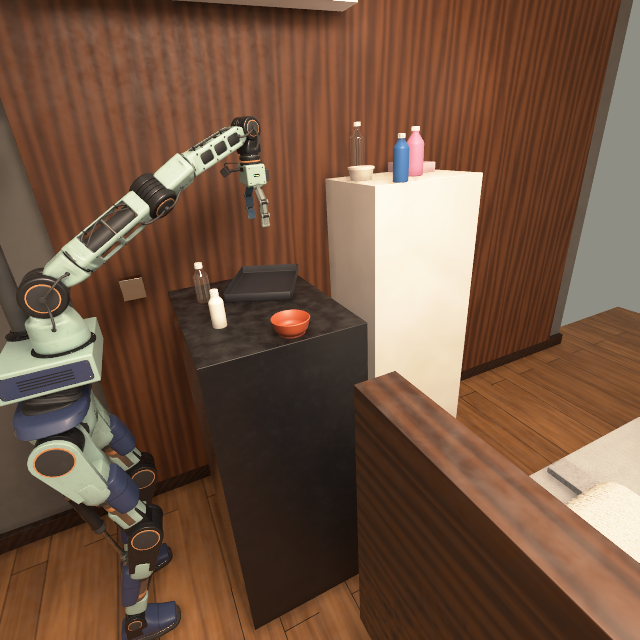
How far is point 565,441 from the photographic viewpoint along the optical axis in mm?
2053

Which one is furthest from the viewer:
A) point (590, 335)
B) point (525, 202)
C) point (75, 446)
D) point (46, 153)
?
point (590, 335)

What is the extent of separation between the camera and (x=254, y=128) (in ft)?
3.751

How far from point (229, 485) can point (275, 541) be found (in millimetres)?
310

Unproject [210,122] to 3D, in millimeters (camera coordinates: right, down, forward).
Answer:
(-394, -712, 1417)

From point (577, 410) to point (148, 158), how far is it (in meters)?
2.513

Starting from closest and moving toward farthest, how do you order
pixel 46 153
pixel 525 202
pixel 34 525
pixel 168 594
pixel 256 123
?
pixel 256 123 → pixel 46 153 → pixel 168 594 → pixel 34 525 → pixel 525 202

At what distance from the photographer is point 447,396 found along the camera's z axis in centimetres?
195.8

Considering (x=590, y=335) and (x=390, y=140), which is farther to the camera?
(x=590, y=335)

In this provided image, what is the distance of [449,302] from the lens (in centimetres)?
172.4

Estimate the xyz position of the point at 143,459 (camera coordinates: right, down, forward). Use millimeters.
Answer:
(-622, 492, 1386)

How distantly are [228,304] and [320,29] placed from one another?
3.588 ft

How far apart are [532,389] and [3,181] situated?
9.123 feet

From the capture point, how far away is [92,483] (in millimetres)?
1029

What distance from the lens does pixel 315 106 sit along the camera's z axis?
1.556 metres

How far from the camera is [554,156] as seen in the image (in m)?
2.224

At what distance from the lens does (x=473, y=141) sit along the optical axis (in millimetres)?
1946

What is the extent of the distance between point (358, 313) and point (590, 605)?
133.7 centimetres

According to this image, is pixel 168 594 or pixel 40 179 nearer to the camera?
pixel 40 179

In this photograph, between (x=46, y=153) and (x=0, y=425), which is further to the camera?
(x=0, y=425)

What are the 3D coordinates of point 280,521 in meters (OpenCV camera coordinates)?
(-0.121, 0.618, 1.206)

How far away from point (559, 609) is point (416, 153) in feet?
4.784

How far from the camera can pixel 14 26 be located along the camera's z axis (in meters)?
1.117
